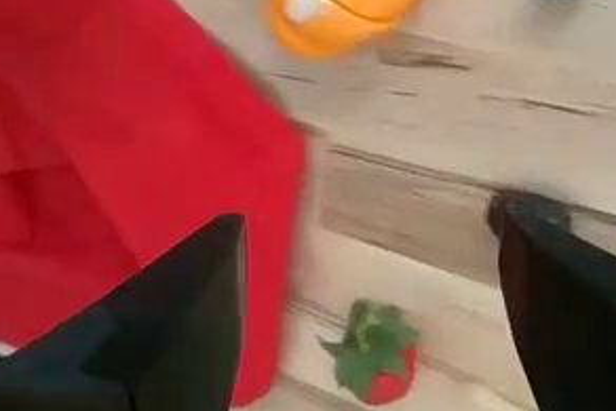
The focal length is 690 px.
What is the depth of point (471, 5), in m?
0.213
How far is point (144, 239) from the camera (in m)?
0.252
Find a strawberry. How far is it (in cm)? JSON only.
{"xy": [372, 353], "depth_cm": 25.8}
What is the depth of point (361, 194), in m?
0.261
